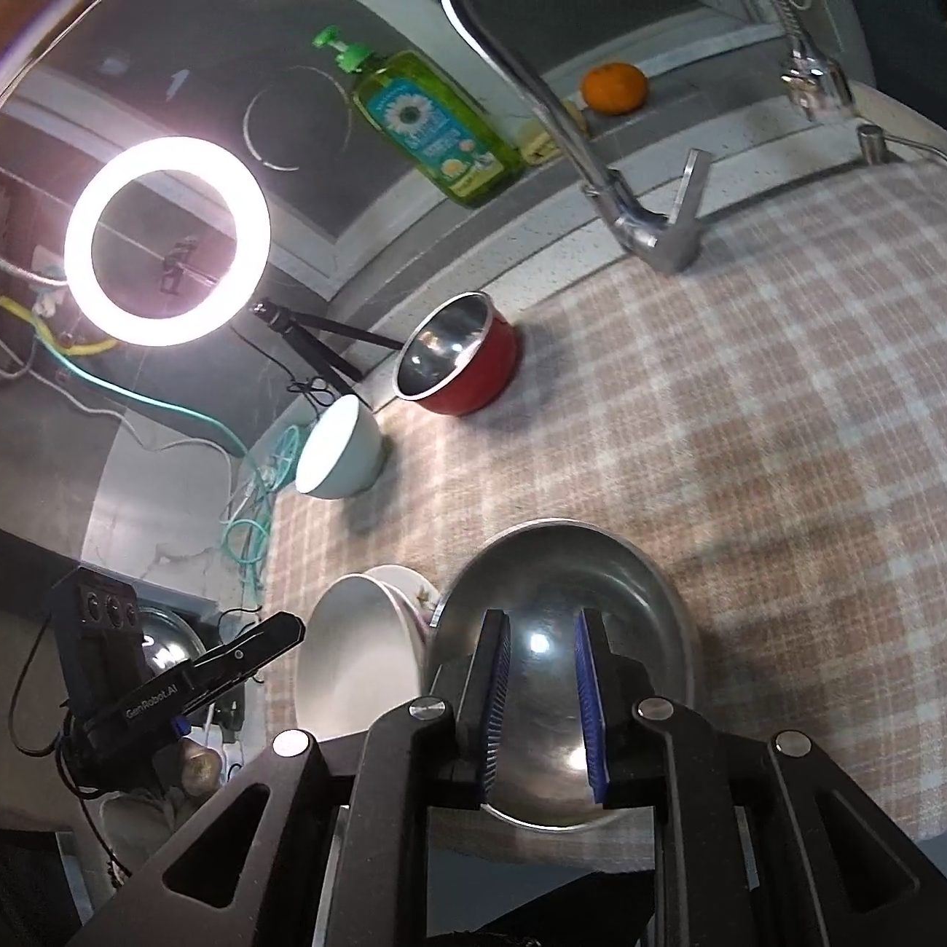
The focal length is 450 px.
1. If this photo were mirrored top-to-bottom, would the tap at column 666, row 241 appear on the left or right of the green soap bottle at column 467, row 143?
right
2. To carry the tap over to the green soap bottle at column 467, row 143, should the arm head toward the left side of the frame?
yes
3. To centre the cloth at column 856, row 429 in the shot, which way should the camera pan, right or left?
right
